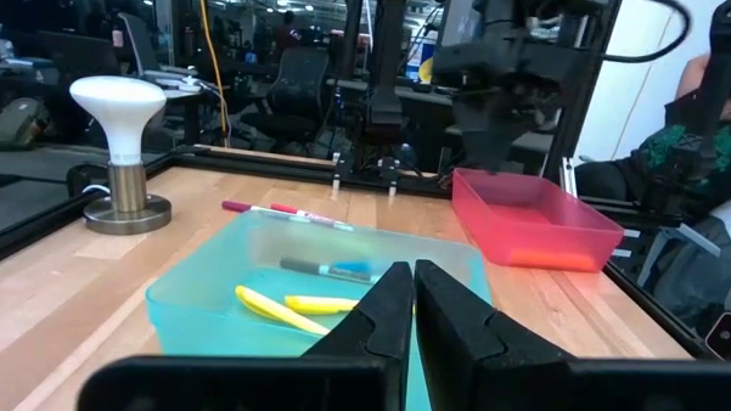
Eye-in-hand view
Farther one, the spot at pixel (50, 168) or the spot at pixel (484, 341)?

The spot at pixel (50, 168).

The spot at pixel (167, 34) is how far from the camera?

3.34m.

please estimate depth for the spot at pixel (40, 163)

3.11m.

